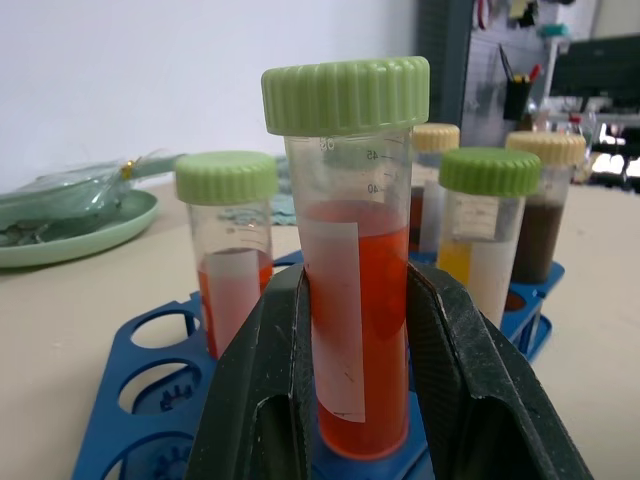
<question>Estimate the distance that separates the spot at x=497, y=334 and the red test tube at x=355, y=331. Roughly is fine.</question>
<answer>About 0.03 metres</answer>
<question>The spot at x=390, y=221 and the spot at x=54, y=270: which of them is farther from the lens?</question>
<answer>The spot at x=54, y=270</answer>
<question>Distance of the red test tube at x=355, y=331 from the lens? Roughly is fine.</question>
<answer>About 0.09 metres</answer>
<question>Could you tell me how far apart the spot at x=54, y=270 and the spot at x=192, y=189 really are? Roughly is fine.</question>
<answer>About 0.27 metres</answer>
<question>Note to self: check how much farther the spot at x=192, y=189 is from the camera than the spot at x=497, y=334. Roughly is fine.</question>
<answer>About 0.06 metres</answer>
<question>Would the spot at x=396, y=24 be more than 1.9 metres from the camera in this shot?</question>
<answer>No</answer>
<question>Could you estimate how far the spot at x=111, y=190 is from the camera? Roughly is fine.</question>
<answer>About 0.38 metres</answer>
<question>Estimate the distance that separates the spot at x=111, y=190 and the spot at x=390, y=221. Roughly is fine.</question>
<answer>About 0.38 metres</answer>
